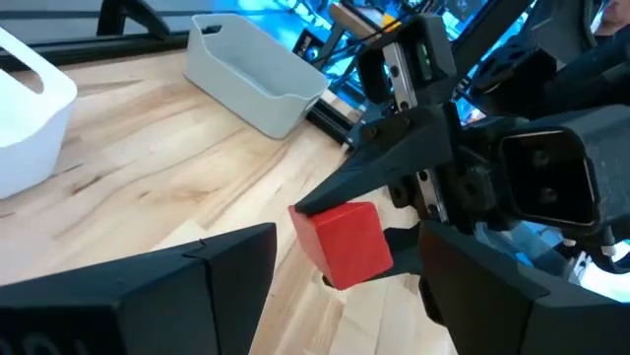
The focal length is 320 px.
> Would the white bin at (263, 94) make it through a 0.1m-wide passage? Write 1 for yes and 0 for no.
0
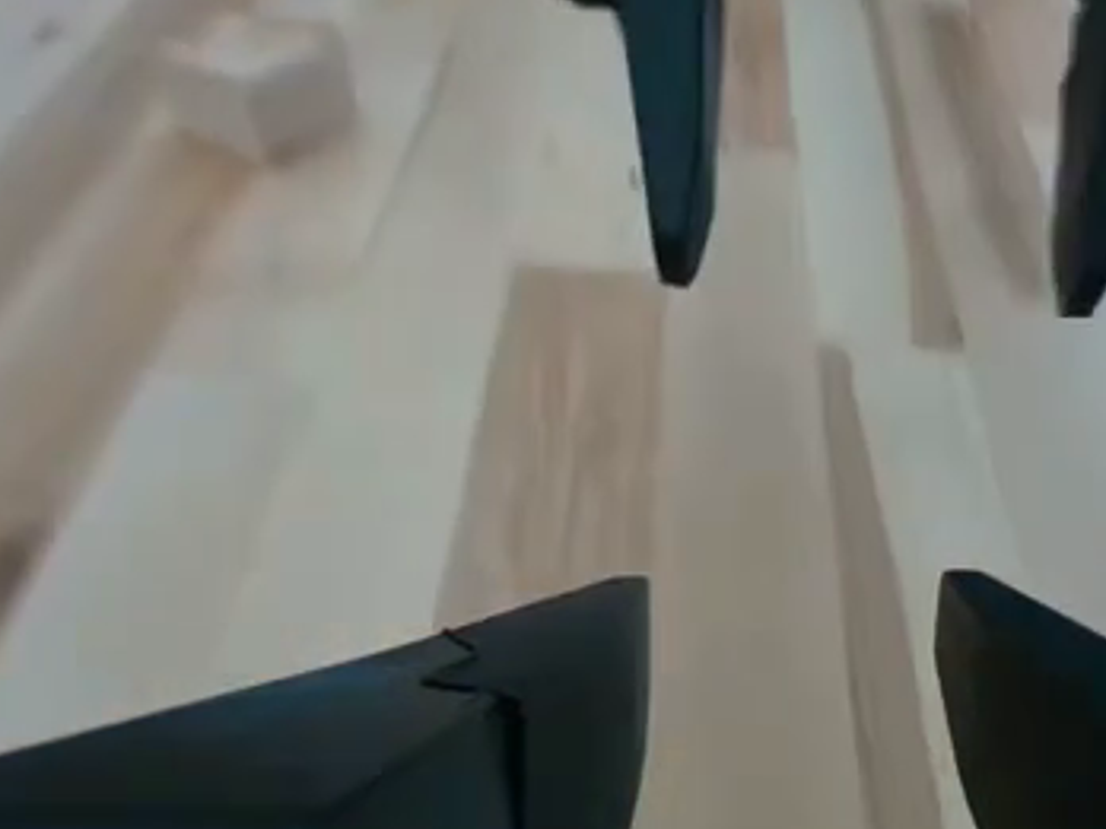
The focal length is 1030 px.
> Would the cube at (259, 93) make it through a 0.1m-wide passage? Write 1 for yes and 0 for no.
1
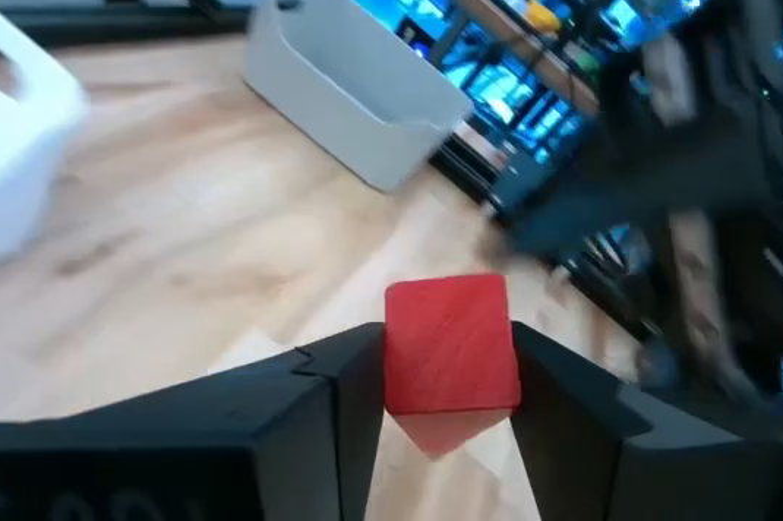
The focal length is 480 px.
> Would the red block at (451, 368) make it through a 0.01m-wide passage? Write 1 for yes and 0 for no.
0
